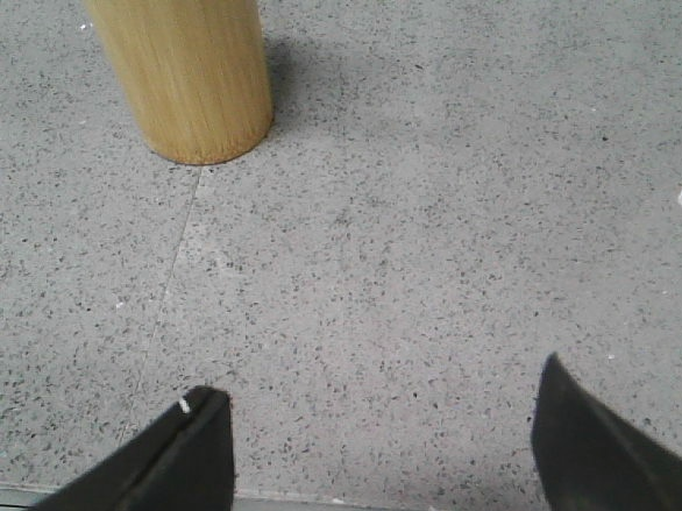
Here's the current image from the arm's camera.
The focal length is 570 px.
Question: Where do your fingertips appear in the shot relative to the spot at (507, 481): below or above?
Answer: Above

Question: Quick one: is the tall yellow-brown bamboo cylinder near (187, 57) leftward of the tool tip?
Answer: Yes

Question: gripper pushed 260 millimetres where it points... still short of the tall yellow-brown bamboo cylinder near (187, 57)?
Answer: No

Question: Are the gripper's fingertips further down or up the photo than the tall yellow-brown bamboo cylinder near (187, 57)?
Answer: Down

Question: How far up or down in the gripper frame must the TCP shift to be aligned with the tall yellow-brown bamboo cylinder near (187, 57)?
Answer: 67 millimetres up

